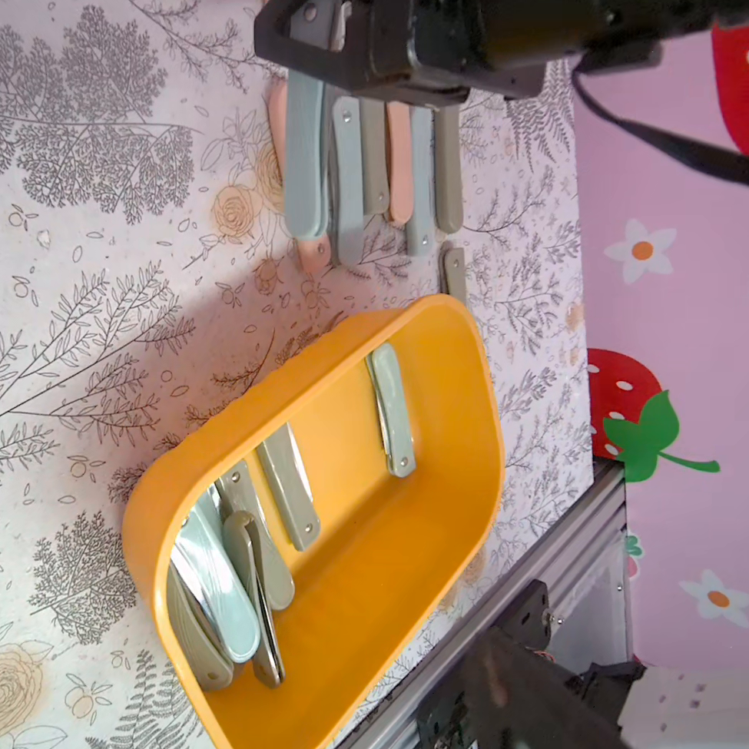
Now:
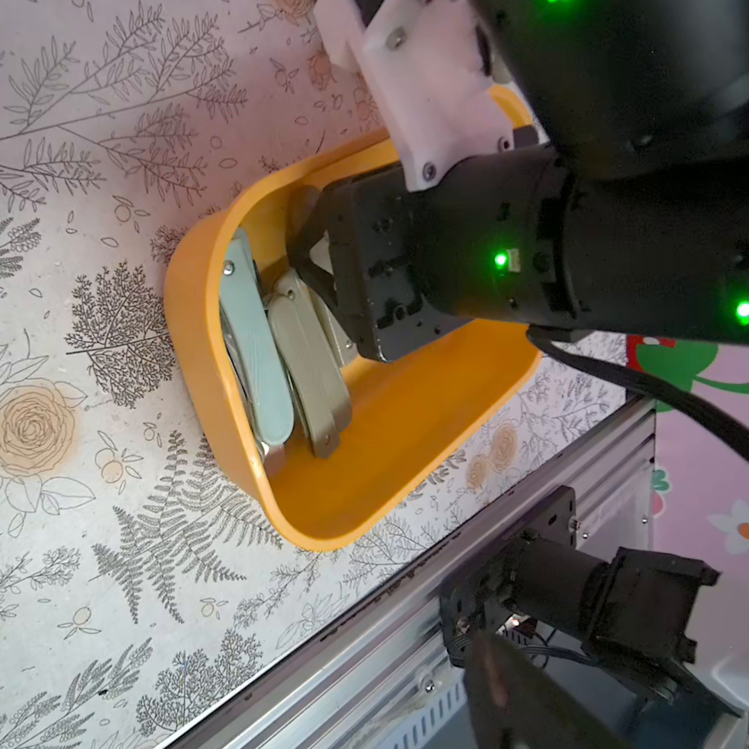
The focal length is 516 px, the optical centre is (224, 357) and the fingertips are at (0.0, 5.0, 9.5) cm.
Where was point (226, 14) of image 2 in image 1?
[169, 256]
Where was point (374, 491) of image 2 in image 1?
[336, 693]
